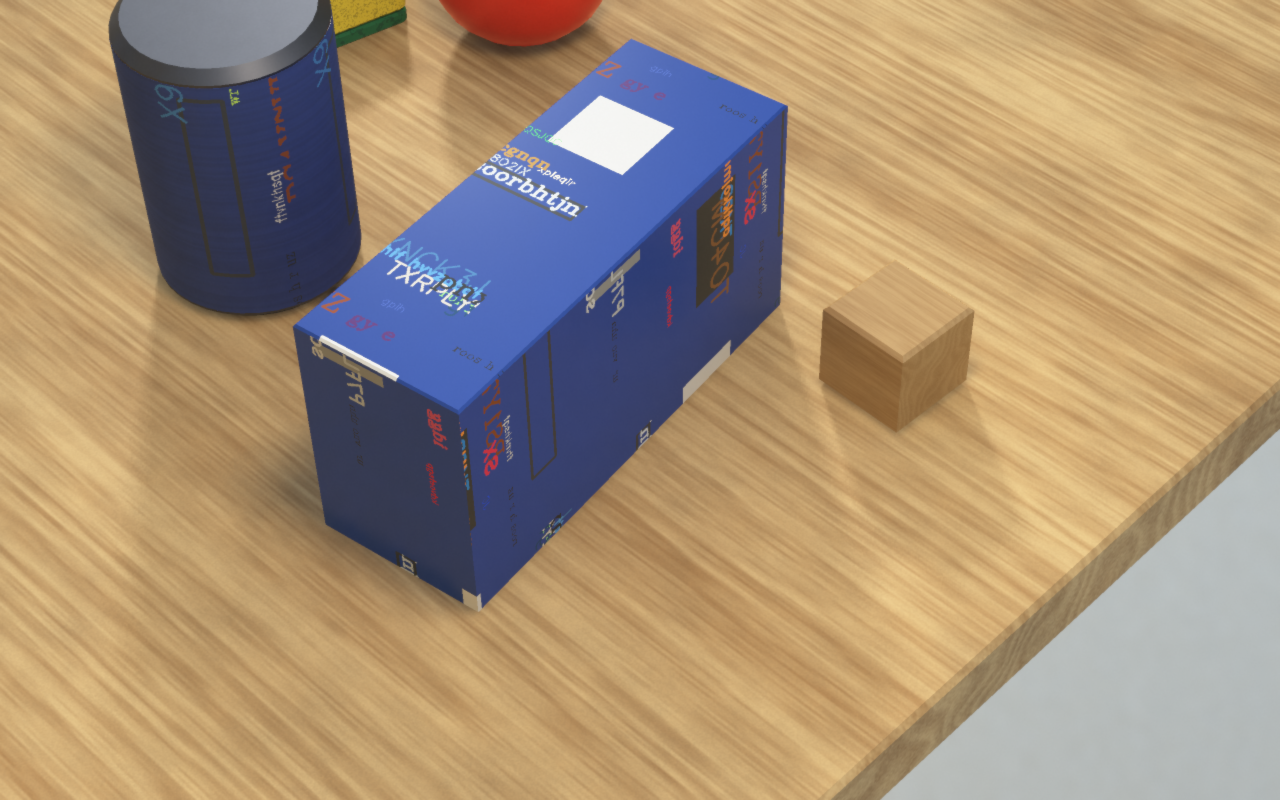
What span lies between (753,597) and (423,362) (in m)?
0.135

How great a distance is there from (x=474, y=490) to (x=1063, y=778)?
3.380 ft

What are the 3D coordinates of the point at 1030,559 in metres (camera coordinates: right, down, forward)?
(0.125, 0.051, 0.753)

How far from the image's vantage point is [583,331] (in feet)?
2.357

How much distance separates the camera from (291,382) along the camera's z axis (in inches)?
32.01

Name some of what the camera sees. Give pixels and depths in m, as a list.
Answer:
- box [545,319]: 0.701 m

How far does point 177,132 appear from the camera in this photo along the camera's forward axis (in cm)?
77.5

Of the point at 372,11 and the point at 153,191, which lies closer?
the point at 153,191

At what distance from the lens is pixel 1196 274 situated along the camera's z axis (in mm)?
845

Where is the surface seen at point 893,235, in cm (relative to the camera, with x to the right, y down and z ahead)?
(9.3, -6.0, 86.2)

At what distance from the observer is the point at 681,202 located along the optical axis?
29.06 inches

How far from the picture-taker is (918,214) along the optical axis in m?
0.870

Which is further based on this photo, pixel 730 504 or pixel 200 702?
pixel 730 504

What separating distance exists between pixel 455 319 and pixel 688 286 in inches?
3.82

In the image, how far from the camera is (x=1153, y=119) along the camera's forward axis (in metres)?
0.907

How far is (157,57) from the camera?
2.502 ft

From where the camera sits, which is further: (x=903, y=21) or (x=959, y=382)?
(x=903, y=21)

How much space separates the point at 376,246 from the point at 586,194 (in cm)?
14.5
